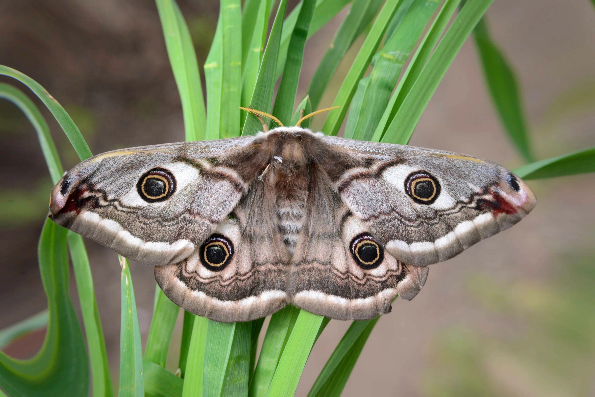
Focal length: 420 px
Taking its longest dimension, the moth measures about 6.6 centimeters.
